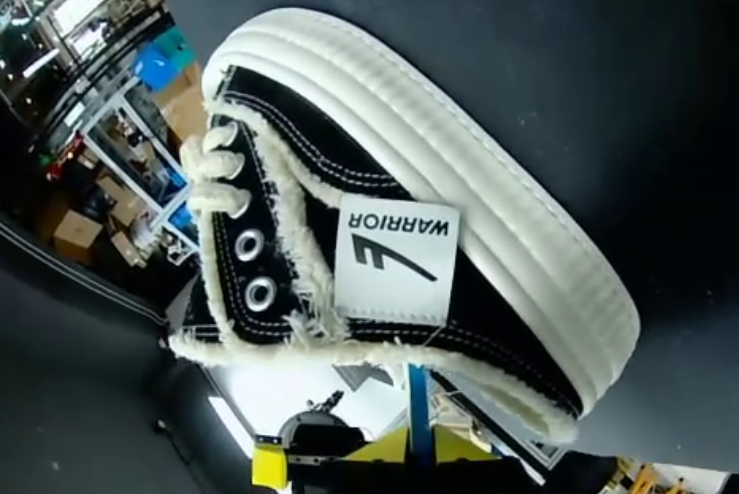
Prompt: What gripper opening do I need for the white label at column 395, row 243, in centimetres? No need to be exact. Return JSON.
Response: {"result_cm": 3}

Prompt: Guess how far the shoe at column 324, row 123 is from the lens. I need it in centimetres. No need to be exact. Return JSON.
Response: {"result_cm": 10}

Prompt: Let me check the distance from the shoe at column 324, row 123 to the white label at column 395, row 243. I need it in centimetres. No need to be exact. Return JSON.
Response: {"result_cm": 5}

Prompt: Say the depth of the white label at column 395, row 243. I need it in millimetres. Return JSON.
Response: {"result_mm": 94}

